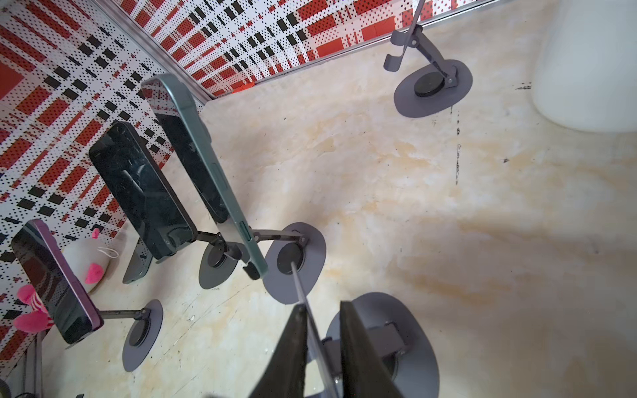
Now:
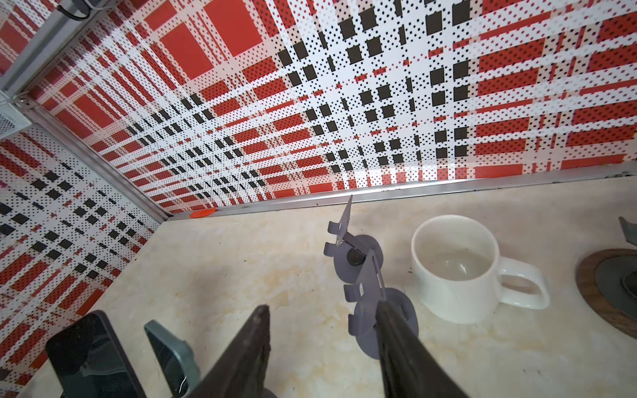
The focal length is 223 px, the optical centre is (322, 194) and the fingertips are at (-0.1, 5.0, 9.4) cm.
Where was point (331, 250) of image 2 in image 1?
[393, 63]
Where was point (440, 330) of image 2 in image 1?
[572, 149]
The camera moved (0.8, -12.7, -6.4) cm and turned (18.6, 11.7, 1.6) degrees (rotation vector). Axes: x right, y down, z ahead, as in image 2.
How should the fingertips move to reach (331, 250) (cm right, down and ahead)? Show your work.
Match in image 1: (393, 63)
Lens distortion: small, but non-square pixels can throw off triangulation
Estimated depth ≈ 33.7 cm
Right of the camera ≈ 1.3 cm
Down from the camera ≈ 8.0 cm
From the fingertips = (right, down, depth) - fingertips = (1.3, 8.0, 33.7) - (-0.1, 5.0, 9.4) = (1.4, 3.0, 24.3) cm
Between the fingers? no
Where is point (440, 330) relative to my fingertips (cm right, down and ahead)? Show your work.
Match in image 1: (572, 149)
Lens distortion: small, but non-square pixels can throw off triangulation
Estimated depth ≈ 26.5 cm
Right of the camera ≈ 14.0 cm
Down from the camera ≈ 15.2 cm
From the fingertips = (right, down, depth) - fingertips = (14.0, 15.2, 26.5) - (-0.1, 5.0, 9.4) = (14.1, 10.2, 17.1) cm
Between the fingers? no
